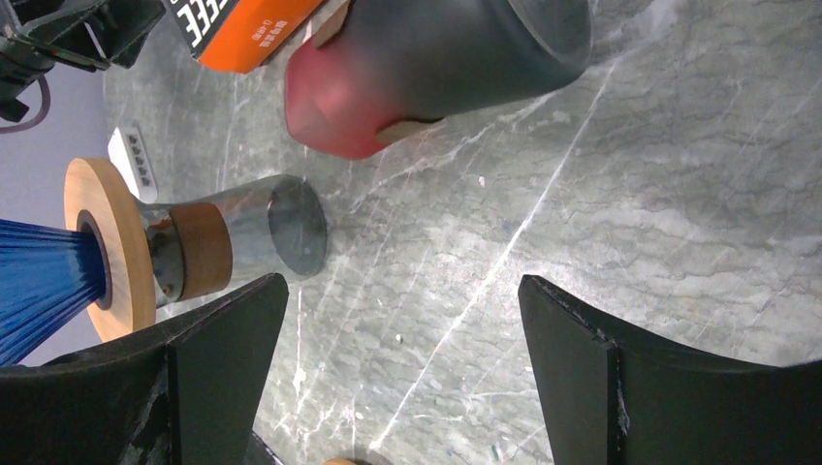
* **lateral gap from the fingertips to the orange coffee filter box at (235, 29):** 122 millimeters left
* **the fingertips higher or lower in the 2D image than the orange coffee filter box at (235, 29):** lower
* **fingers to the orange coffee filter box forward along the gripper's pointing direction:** 210 millimeters
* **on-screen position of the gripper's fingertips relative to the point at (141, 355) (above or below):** above
